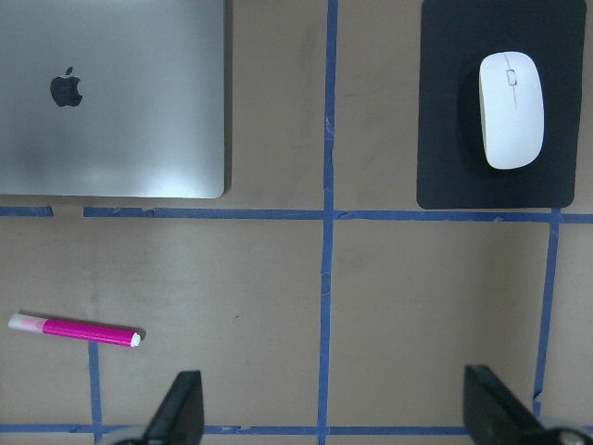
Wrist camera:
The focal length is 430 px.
Operator: Distance from the jaw tips to the mouse along the approach axis in cm?
Robot: 26.6 centimeters
Operator: Which side would I find the mouse on relative to my fingers, left or right?
Robot: Right
